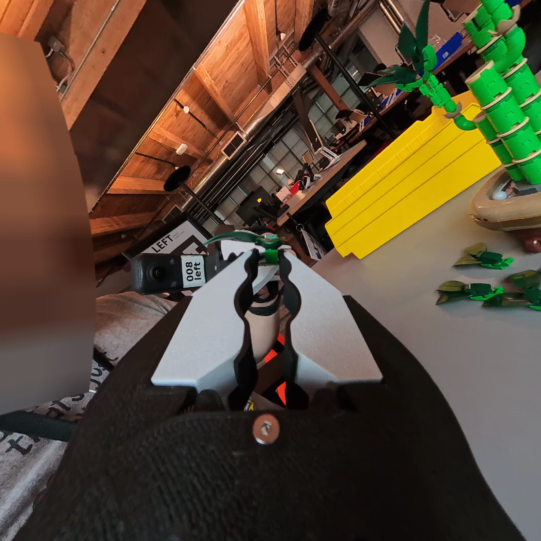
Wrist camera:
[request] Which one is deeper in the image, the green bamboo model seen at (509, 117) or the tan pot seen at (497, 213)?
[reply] The tan pot is the farther one.
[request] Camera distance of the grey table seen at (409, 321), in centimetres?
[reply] Maybe 24.8 cm.
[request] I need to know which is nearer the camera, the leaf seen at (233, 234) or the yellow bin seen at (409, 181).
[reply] The leaf is in front.
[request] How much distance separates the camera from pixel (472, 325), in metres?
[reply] About 0.196 m from the camera.
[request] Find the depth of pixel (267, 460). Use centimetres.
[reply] It's roughly 4.5 cm from the lens.
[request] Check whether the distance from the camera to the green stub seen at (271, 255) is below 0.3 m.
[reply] yep
